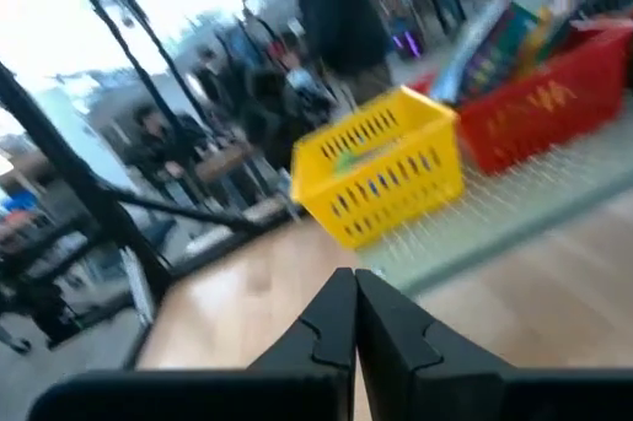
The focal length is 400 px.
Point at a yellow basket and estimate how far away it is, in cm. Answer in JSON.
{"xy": [361, 201], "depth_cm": 26.0}
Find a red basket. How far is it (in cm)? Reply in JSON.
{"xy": [552, 106], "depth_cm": 24.7}
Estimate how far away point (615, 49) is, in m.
0.23
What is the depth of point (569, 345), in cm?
29.1
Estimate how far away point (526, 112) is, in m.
0.25
